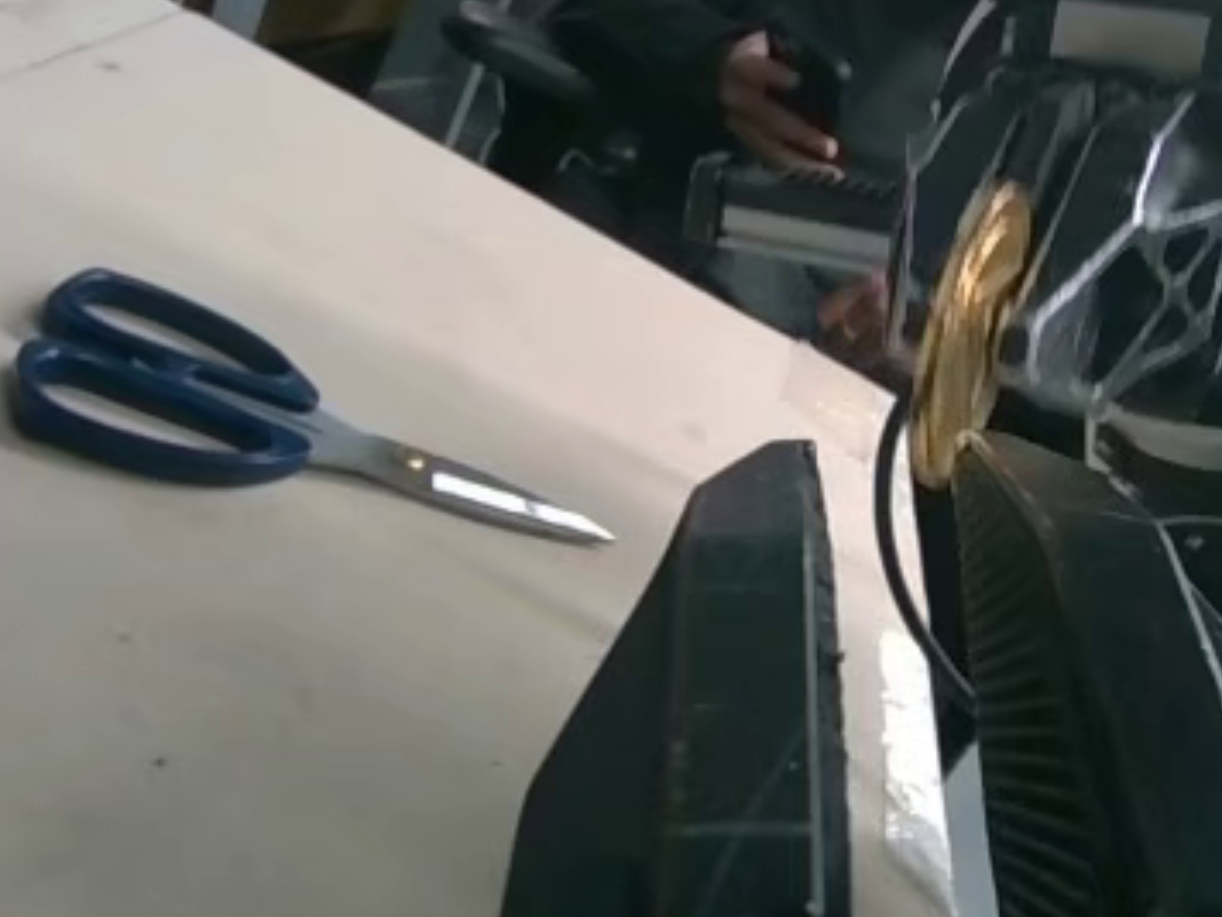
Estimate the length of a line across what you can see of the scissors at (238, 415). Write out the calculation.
Real span ≈ 15.9 cm
Edge pixels: (38, 341), (581, 544)
Span in pixels = sqrt((581 - 38)^2 + (544 - 341)^2) = 580 px
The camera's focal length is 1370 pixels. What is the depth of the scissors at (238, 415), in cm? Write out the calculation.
Distance from the camera = focal length * real span / span in pixels = 1370 * 15.9 / 580 = 37.6 cm
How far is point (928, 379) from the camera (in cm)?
12.3
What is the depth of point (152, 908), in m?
0.244
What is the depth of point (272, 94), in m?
0.578
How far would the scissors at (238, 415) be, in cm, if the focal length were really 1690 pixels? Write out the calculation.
Distance from the camera = focal length * real span / span in pixels = 1690 * 15.9 / 580 = 46.3 cm
